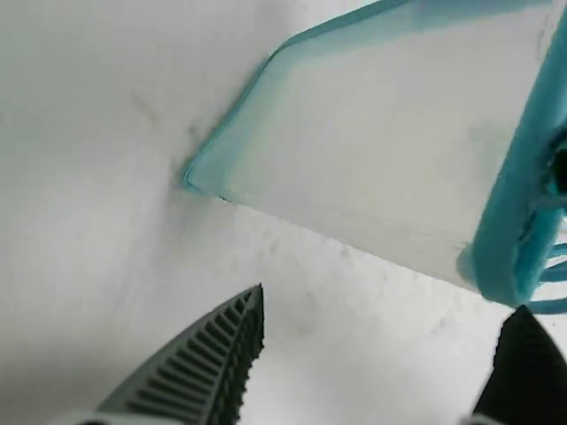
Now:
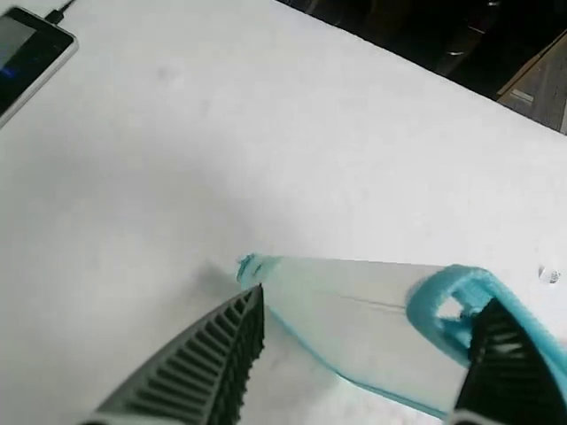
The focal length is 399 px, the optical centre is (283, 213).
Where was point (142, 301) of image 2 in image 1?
[65, 155]
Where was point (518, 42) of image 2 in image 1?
out of view
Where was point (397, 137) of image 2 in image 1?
out of view
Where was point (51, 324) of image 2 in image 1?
out of view
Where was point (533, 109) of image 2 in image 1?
out of view
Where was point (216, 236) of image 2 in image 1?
[137, 66]
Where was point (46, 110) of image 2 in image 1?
out of view
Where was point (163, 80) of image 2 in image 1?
out of view
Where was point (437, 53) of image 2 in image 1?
out of view
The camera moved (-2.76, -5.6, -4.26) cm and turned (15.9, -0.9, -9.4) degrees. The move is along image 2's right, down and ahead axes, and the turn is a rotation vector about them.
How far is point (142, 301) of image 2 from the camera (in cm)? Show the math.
Match in image 1: (65, 155)
Lens distortion: small
Without the rotation = (65, 155) rotated by (-15.9, 0.9, 9.4) degrees = (79, 232)
Disparity in y = 232 - 301 = -69 px
Pixels from centre = 232 - 213 = 19 px
Depth = (focal length × move down - pixels from centre × move ahead) / disparity = (399 × (-5.6) - 19 × (-4.26)) / (-69) = (-2234.4 - (-80.94)) / (-69) = -2153.46 / (-69) = 31.2 cm
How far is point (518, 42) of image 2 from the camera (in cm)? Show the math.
Match in image 1: out of view, so can't triangulate
Depth ≈ 86.9 cm
